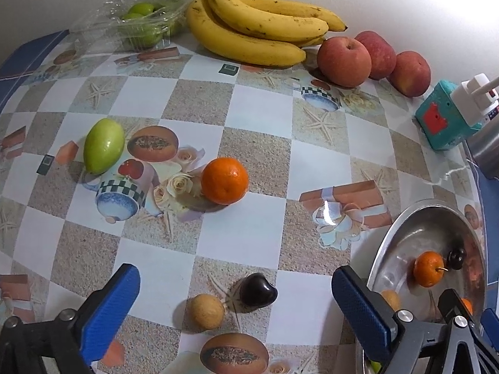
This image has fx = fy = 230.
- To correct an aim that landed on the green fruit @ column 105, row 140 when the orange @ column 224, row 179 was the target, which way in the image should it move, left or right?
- right
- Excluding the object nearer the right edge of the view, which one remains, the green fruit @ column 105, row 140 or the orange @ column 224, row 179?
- the green fruit
